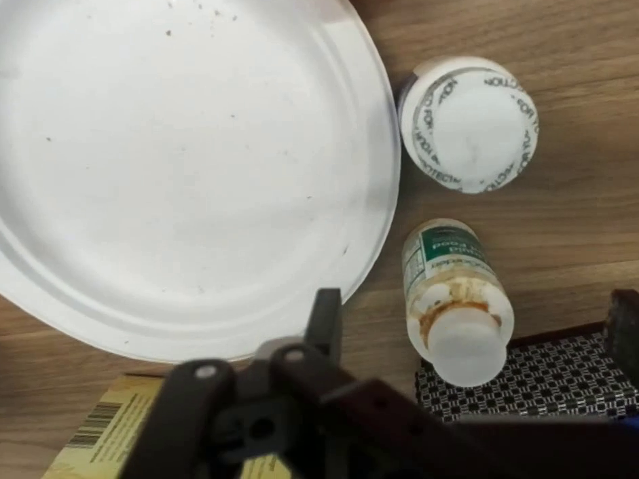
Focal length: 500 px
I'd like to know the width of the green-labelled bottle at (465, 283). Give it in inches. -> 1.6 in.
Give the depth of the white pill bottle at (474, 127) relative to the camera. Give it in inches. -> 6.2 in.
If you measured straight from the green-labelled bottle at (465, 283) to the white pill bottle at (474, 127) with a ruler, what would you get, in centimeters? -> 6.1 cm.
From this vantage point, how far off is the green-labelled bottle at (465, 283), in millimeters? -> 189 mm.
